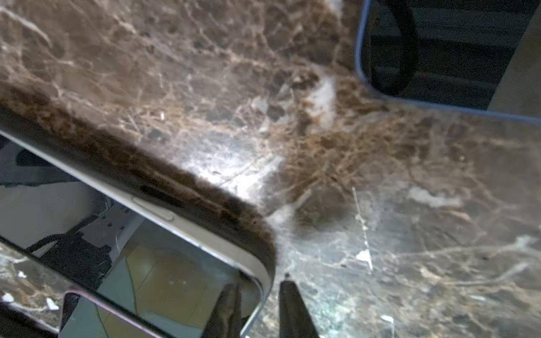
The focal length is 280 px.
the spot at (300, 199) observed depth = 103 millimeters
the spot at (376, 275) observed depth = 112 millimeters
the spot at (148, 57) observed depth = 89 millimeters
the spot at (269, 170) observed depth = 100 millimeters
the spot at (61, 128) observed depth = 111 millimeters
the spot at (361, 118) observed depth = 85 millimeters
